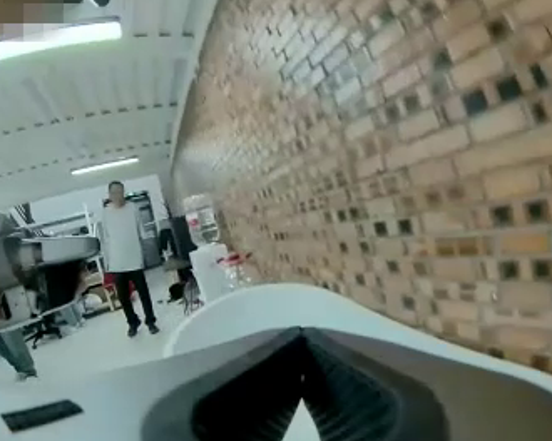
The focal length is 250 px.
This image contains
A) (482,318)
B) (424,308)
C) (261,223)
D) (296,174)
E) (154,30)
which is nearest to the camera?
(482,318)

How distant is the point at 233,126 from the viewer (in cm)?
154.4

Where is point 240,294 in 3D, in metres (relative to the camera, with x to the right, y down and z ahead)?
(-0.168, 0.344, 1.148)

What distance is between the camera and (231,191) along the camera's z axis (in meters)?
1.891

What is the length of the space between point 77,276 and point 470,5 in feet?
2.731

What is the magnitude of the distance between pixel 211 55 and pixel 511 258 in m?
1.991

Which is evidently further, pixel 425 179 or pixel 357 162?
pixel 357 162

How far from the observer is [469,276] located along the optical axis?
504mm

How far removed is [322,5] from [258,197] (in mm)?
1025

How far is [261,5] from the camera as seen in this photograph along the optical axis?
0.923 metres

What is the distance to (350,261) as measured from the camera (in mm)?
890

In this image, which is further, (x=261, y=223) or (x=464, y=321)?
(x=261, y=223)

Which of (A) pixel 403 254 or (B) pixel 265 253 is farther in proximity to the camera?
(B) pixel 265 253

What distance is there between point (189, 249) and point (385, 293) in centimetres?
254.7

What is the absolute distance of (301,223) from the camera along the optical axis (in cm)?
111.6

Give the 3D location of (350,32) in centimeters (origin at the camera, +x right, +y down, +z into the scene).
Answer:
(20.6, -54.3, 60.0)

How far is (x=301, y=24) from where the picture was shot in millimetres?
755

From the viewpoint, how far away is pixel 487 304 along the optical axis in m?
0.471

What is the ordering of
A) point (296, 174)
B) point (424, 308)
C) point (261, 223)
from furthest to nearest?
point (261, 223) > point (296, 174) > point (424, 308)

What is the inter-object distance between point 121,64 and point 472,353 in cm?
343.9

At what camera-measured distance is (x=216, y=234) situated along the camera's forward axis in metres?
2.187

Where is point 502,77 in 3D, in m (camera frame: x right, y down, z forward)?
(0.426, -0.271, 0.328)

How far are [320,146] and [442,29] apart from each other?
536 millimetres
